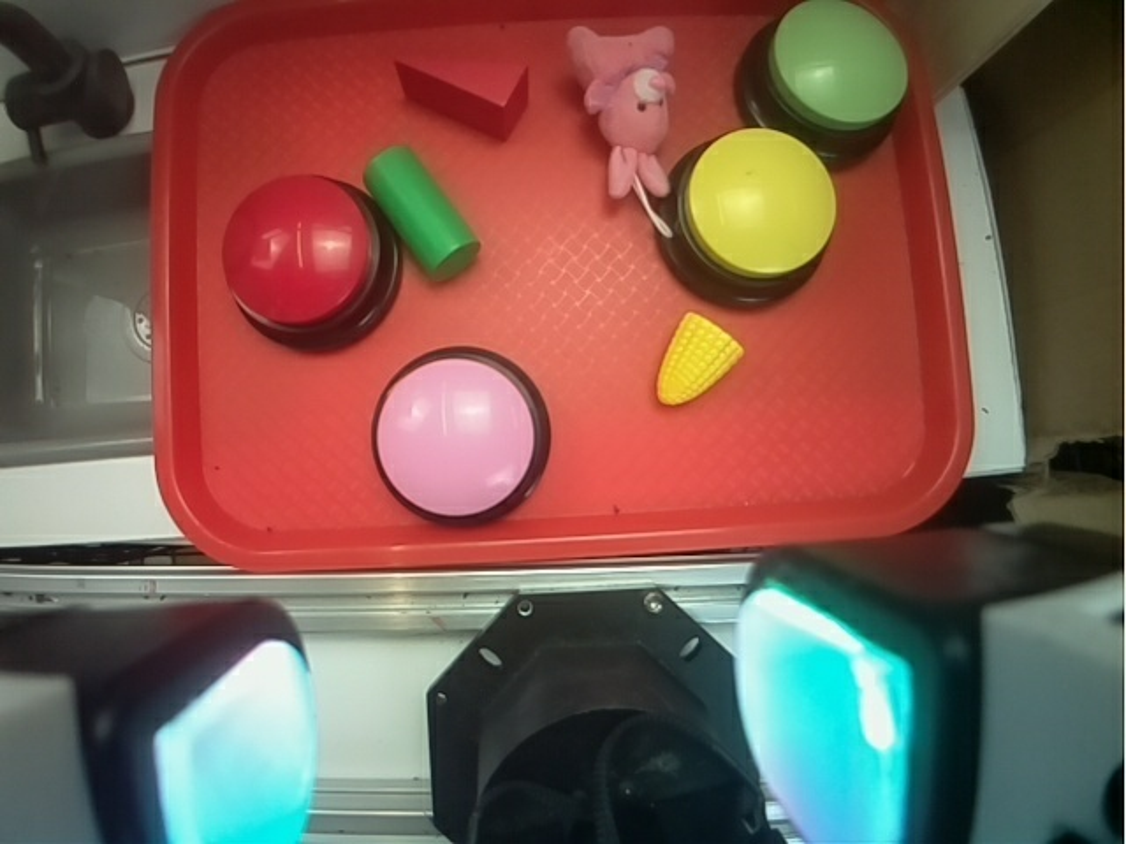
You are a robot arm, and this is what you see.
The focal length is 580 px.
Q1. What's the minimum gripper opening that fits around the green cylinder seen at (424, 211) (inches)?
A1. 1.1 inches

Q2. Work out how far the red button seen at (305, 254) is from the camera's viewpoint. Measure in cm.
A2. 25.9 centimetres

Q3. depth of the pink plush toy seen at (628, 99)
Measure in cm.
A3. 26.5 centimetres

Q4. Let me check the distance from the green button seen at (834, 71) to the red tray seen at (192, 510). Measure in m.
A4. 0.376 metres

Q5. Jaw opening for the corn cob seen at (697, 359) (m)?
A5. 0.029 metres

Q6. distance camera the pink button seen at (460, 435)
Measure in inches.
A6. 10.1 inches

